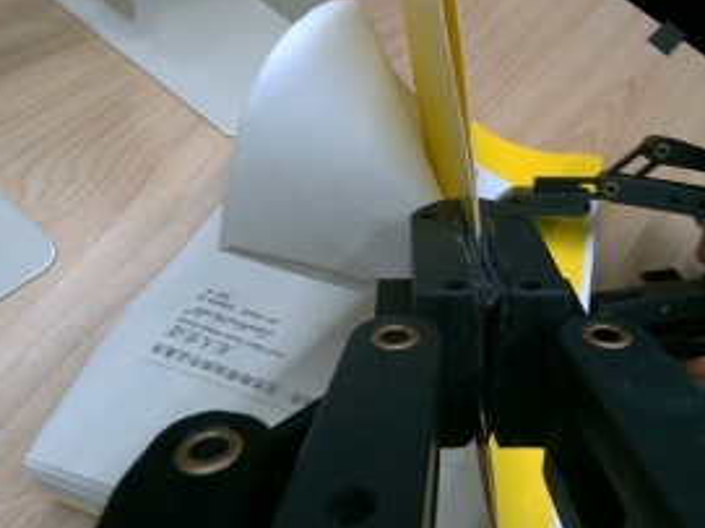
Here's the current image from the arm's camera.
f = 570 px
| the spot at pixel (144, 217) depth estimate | 0.239 m |
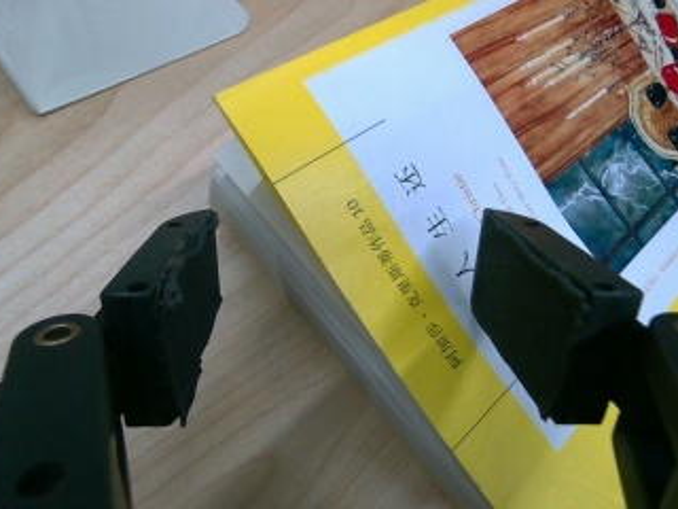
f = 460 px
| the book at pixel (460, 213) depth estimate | 0.114 m |
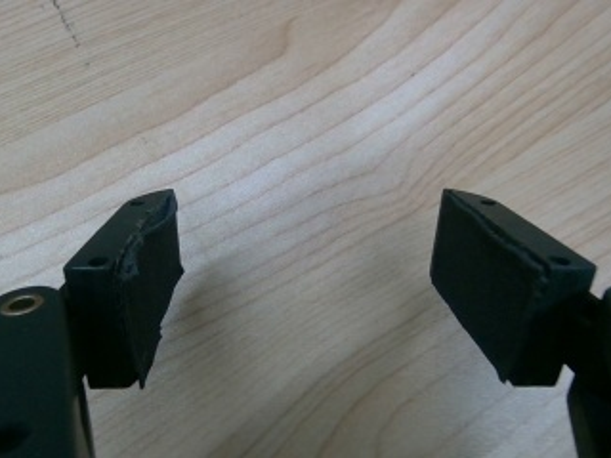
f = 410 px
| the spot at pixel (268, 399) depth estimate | 0.100 m |
